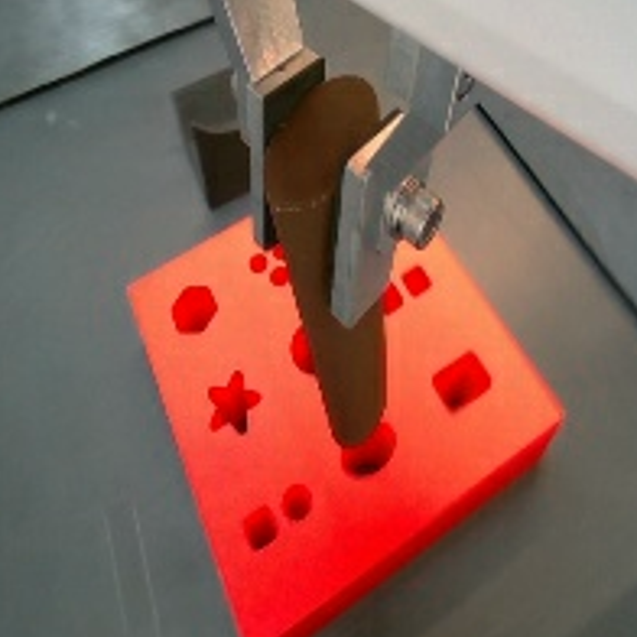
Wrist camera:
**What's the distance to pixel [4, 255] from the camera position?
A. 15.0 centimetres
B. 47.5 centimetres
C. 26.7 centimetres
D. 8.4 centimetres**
B. 47.5 centimetres

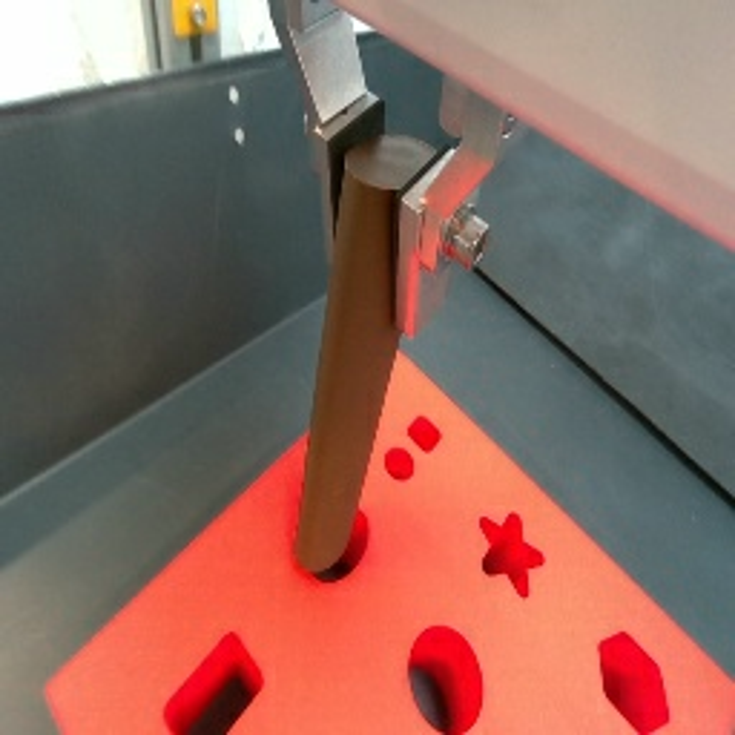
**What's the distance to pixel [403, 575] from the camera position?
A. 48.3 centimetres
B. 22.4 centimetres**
B. 22.4 centimetres

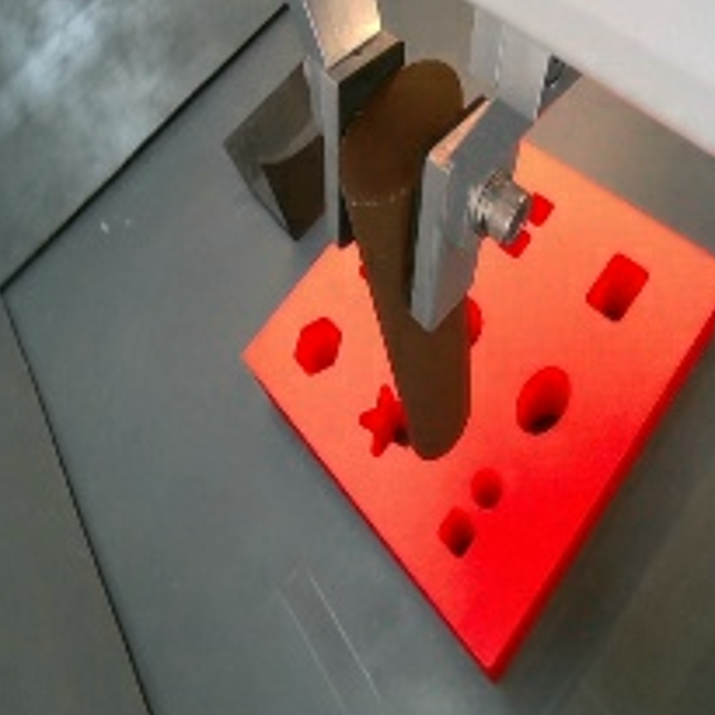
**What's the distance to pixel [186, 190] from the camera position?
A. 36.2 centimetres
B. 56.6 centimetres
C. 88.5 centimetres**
B. 56.6 centimetres

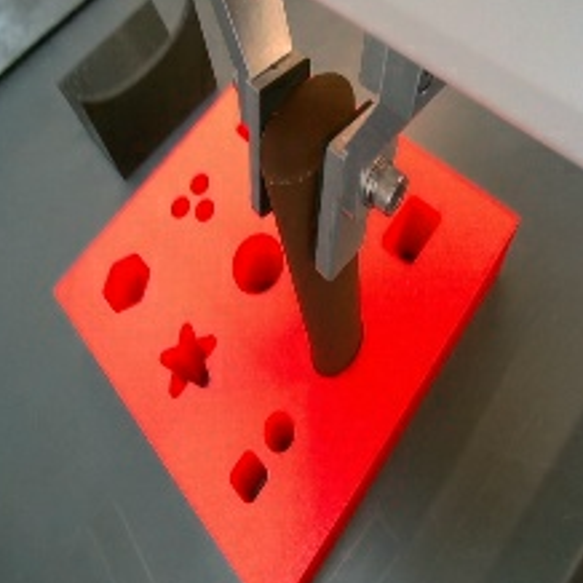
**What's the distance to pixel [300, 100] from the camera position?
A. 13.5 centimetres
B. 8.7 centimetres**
A. 13.5 centimetres

